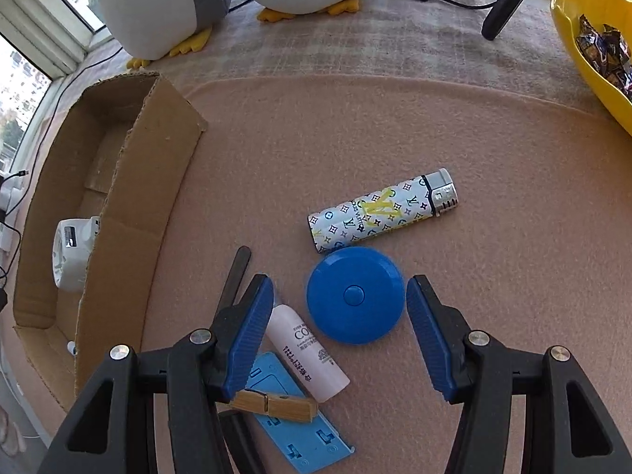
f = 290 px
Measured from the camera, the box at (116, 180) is 13.3 cm away.
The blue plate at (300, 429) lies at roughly 12.3 cm from the camera.
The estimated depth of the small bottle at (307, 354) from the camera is 12.6 cm.
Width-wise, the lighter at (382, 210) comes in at 2.2 cm.
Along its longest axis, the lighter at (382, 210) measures 8.0 cm.
